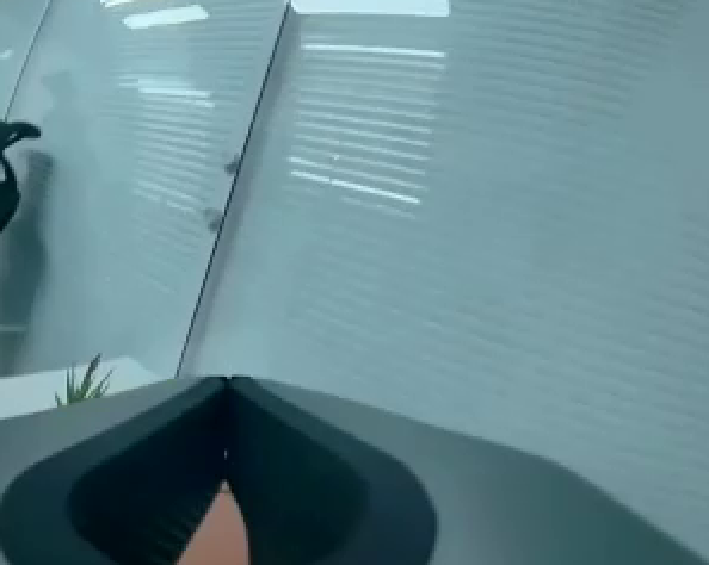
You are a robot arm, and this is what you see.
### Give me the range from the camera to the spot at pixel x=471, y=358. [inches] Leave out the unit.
20.9

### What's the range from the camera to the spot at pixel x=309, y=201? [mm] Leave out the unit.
565

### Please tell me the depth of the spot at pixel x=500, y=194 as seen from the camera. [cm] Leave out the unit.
50.8

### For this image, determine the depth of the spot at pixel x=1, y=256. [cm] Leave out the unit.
79.0

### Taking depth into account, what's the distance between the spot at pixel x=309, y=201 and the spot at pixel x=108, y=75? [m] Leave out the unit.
0.661

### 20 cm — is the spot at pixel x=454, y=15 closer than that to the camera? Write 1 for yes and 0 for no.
0

